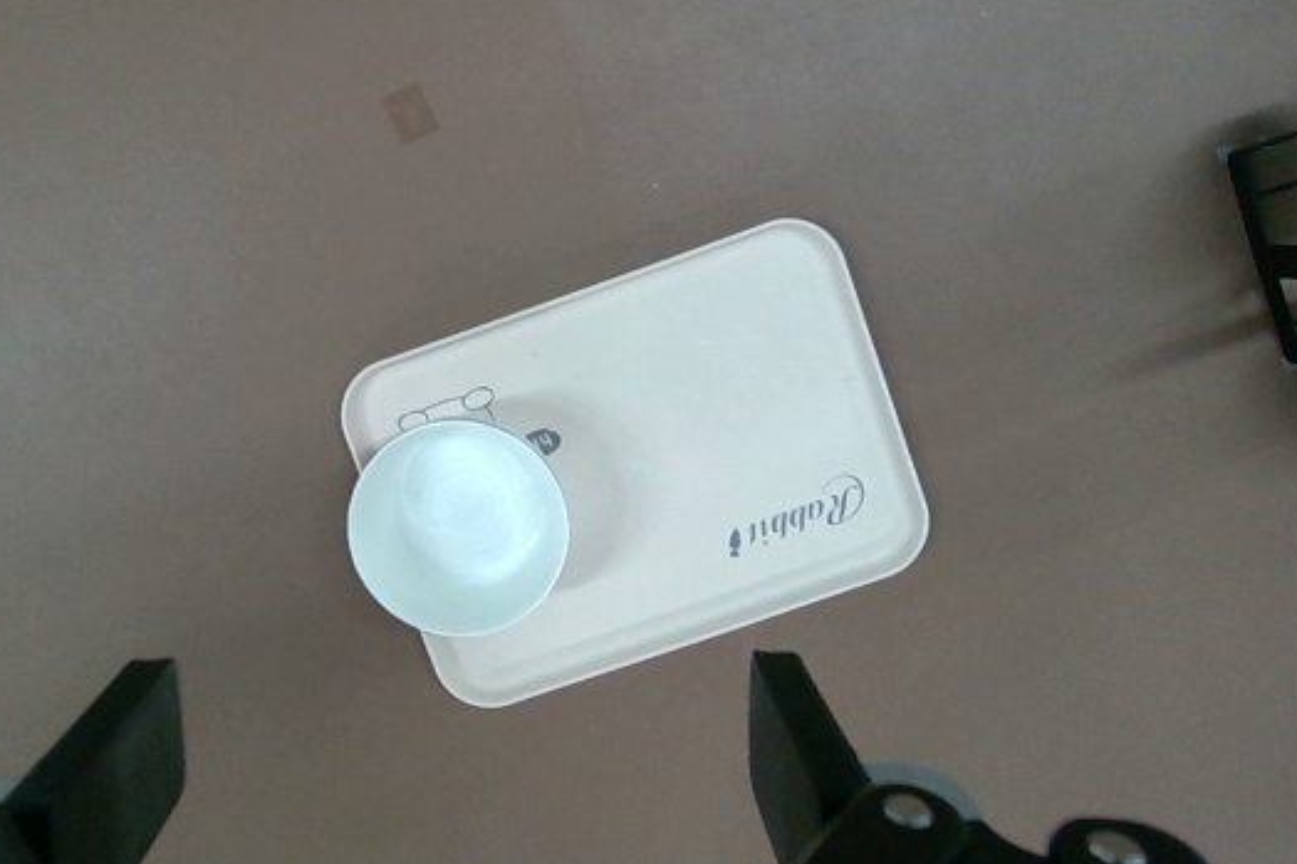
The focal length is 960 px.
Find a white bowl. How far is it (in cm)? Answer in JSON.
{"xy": [459, 533], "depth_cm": 55.4}
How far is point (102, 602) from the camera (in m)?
0.583
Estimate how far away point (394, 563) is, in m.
0.535
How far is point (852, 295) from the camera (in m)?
0.550
